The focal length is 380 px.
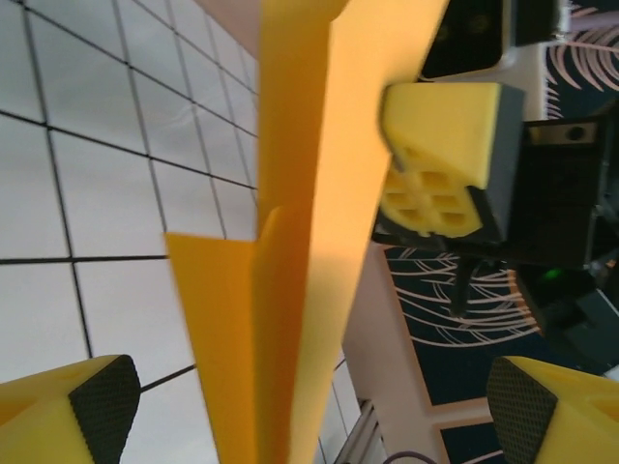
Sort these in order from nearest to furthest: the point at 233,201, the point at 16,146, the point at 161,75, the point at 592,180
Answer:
the point at 592,180 → the point at 16,146 → the point at 161,75 → the point at 233,201

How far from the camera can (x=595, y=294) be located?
0.219m

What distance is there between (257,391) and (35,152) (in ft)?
0.839

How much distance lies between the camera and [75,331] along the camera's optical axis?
24.6cm

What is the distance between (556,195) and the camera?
0.154 m

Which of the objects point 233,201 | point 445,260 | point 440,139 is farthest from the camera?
point 445,260

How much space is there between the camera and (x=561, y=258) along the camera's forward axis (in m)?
0.147

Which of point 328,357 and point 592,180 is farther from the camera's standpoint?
point 592,180

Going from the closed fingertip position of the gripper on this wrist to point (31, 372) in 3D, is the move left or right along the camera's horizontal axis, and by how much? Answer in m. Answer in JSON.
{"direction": "left", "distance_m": 0.158}

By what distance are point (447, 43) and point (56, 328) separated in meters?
0.275

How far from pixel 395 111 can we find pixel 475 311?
0.670m

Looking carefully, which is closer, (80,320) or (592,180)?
(592,180)

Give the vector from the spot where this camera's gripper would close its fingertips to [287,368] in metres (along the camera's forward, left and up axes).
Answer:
(0.002, 0.006, 0.001)

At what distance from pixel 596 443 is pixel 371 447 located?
0.704m

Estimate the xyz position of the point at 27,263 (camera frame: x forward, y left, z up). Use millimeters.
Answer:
(231, 171, -18)

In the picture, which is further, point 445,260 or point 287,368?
point 445,260

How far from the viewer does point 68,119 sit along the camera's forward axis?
292mm

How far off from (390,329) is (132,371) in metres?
0.701

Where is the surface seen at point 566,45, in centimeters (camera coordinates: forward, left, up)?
(66.0, -45.1, 32.8)

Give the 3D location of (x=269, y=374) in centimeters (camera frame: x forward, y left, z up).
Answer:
(9.6, 1.0, -3.5)

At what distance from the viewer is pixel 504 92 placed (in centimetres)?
12.0

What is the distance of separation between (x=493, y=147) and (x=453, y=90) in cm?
2.2

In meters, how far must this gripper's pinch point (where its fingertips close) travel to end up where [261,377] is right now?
0.013

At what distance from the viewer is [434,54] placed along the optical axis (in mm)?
190

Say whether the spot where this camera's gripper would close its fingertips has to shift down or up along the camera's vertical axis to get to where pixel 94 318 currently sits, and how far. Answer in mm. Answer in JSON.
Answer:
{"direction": "down", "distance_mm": 24}

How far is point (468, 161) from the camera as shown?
116 millimetres

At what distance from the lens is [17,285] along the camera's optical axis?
222mm
